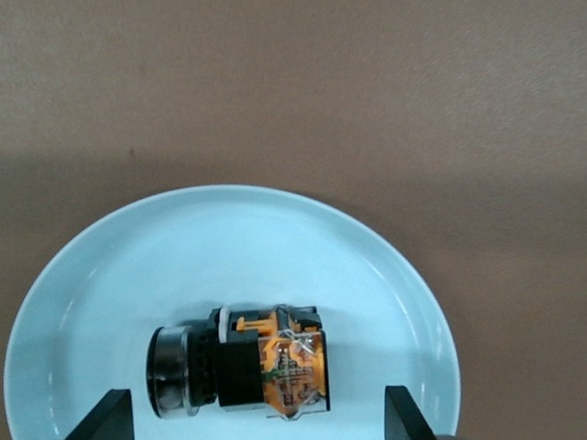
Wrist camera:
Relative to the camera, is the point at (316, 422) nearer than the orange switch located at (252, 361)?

No

